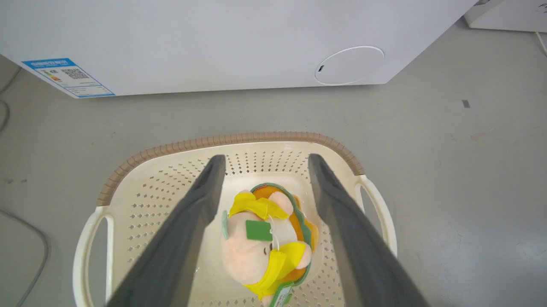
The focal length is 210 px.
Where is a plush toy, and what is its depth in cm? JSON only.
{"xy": [266, 252], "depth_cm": 21.9}
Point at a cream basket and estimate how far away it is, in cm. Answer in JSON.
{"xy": [147, 186], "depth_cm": 27.9}
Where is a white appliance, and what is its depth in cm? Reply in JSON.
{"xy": [105, 48], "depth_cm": 26.7}
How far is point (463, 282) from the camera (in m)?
0.37
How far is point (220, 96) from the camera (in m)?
0.42
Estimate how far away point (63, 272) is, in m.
0.33
